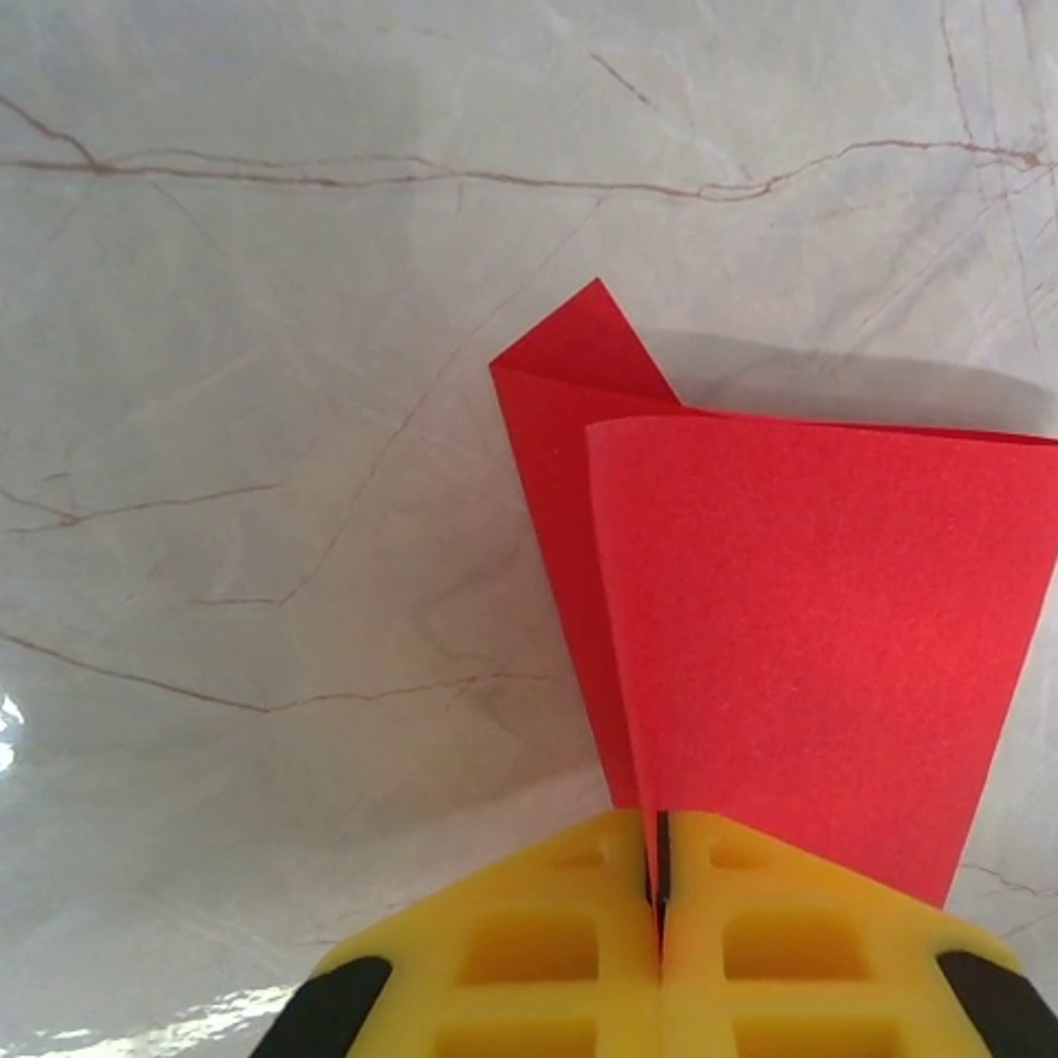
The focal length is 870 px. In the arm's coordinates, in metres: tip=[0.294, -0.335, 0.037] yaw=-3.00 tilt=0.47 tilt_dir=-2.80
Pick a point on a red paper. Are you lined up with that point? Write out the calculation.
Red paper: at (801, 605)
Going straight down, the gripper lands at: (597, 772)
Offset right in the picture ≈ 0.027 m
Offset up in the picture ≈ 0.018 m
Picture right, in the arm's axes = (cos(yaw), sin(yaw)) = (cos(-3.00), sin(-3.00)) = (-0.990, -0.141)
Picture up, in the arm's axes = (-sin(yaw), cos(yaw)) = (0.141, -0.990)
Move = offset right × picture right + offset up × picture up = 0.027 × (-0.990, -0.141) + 0.018 × (0.141, -0.990) = (-0.024, -0.022) m
Goal = tip + move = (0.294, -0.335) + (-0.024, -0.022) = (0.270, -0.357) m
Length of the move = √((-0.024)² + (-0.022)²) = 0.033 m
Lined up (within 0.02 m)? 0.033 ≥ 0.02, so no
